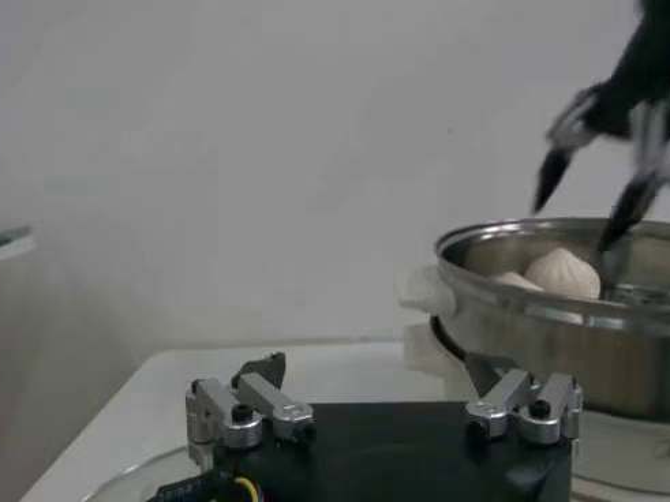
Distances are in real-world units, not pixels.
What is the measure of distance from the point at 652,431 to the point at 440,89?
517mm

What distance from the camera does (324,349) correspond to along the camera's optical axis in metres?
0.720

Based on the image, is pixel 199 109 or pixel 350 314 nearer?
pixel 199 109

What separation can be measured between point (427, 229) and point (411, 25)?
29.4cm

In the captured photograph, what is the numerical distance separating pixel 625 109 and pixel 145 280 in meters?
0.687

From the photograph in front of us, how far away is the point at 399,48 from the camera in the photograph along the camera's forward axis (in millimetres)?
637

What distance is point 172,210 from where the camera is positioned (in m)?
0.710

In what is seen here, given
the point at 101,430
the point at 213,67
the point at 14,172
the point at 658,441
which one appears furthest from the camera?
the point at 14,172

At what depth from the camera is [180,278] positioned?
29.05 inches

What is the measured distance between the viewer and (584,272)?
449 millimetres

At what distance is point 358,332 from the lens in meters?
0.744

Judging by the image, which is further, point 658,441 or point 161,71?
point 161,71

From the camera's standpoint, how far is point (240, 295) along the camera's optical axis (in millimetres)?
740

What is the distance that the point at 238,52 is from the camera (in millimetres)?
649

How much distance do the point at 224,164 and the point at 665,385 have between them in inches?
23.72

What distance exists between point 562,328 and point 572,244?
25.5 centimetres

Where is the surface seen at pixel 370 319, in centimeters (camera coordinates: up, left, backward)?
(-11.3, -5.9, -73.9)

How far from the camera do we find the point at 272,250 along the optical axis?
2.357 feet

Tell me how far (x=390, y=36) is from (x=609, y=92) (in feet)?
1.107

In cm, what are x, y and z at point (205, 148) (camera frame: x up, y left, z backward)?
(15.4, 19.4, -68.4)

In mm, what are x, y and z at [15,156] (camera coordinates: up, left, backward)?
(144, 488, -700)

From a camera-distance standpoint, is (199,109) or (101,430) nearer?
(101,430)

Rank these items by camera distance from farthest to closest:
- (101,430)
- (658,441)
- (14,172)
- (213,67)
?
(14,172), (213,67), (101,430), (658,441)
